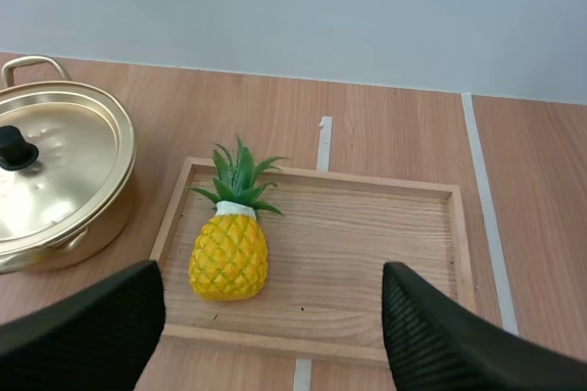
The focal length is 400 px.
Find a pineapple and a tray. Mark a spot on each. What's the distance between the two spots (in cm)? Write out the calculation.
Pineapple: at (229, 254), depth ~ 27.6 cm
Tray: at (345, 225), depth ~ 35.6 cm
Difference across the image ~ 8.7 cm
Depth difference = 35.6 - 27.6 = 8.0 cm
Distance = sqrt(difference across the image**2 + depth difference**2) = sqrt(8.7**2 + 8.0**2) = 11.8 cm
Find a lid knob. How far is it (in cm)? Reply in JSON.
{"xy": [15, 153], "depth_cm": 28.9}
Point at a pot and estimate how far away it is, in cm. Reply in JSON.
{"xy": [61, 137], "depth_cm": 31.7}
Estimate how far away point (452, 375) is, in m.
0.069
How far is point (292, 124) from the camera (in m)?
0.433
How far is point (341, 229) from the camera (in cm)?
35.3
